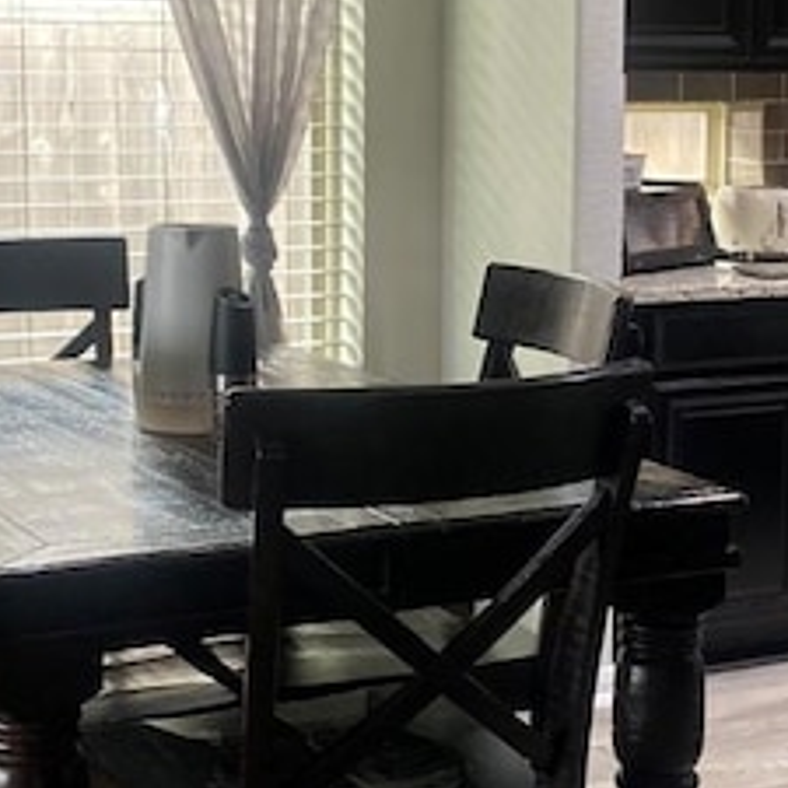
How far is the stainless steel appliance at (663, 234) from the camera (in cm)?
514.5
